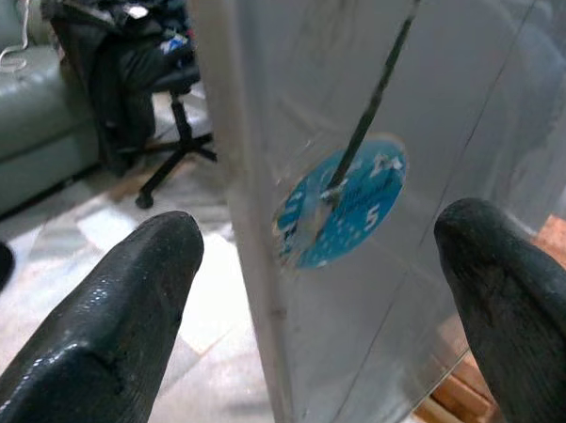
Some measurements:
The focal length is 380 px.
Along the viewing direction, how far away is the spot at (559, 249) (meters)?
~0.777 m.
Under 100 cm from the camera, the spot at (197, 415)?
Yep.
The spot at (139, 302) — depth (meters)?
~0.066 m.
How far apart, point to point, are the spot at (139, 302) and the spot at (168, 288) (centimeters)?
~1.2 cm.
